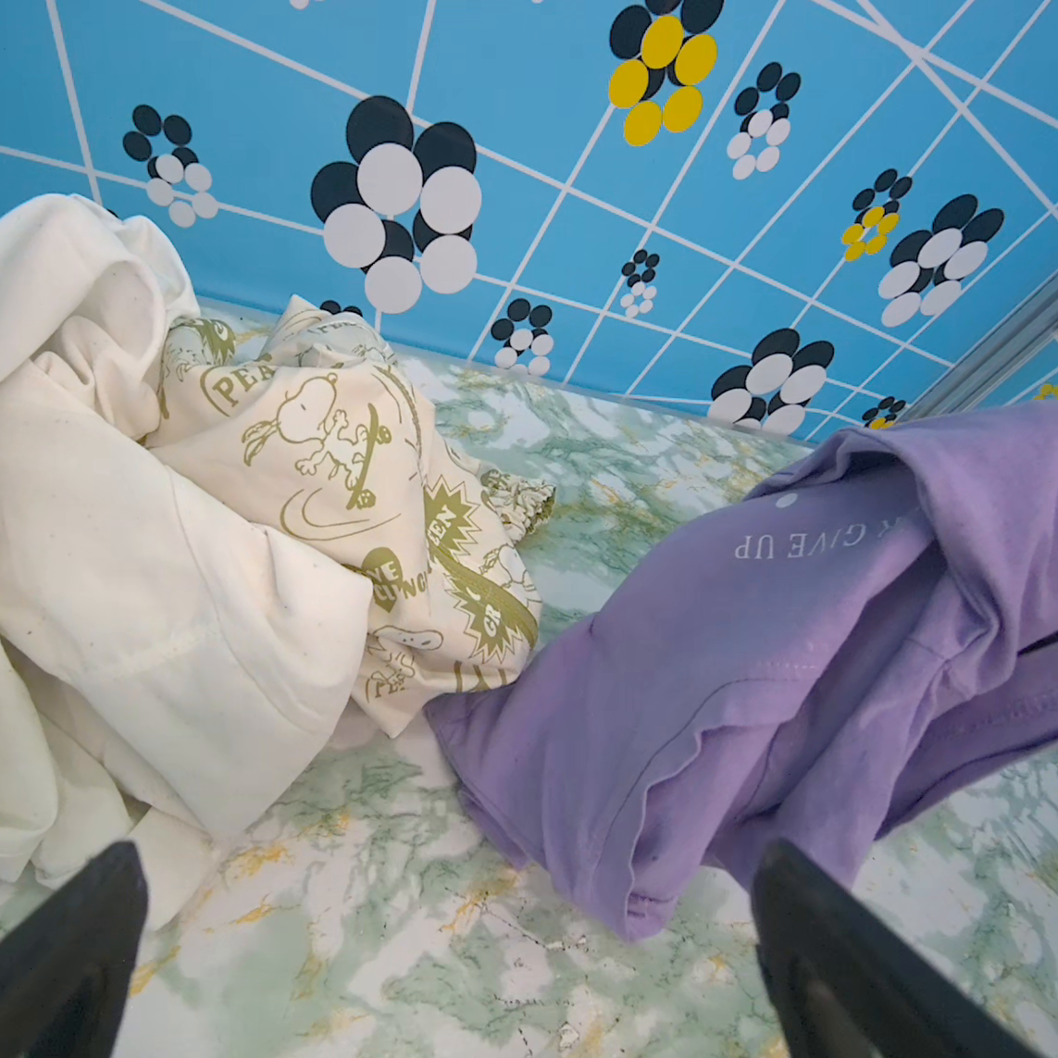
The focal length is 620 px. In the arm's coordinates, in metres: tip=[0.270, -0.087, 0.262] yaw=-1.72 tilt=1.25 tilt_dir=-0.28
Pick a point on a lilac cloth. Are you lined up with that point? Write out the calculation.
Lilac cloth: at (940, 603)
Spot straight below the gripper: (227, 1056)
Offset right in the picture ≈ 0.197 m
Offset up in the picture ≈ 0.102 m
Picture right, in the arm's axes = (cos(yaw), sin(yaw)) = (cos(-1.72), sin(-1.72)) = (-0.149, -0.989)
Picture up, in the arm's axes = (-sin(yaw), cos(yaw)) = (0.989, -0.149)
Move = offset right × picture right + offset up × picture up = 0.197 × (-0.149, -0.989) + 0.102 × (0.989, -0.149) = (0.072, -0.210) m
Target = tip + move = (0.270, -0.087) + (0.072, -0.210) = (0.342, -0.297) m
Distance to move = √(0.072² + (-0.210)²) = 0.222 m
Lined up (within 0.02 m)? 0.222 ≥ 0.02, so no
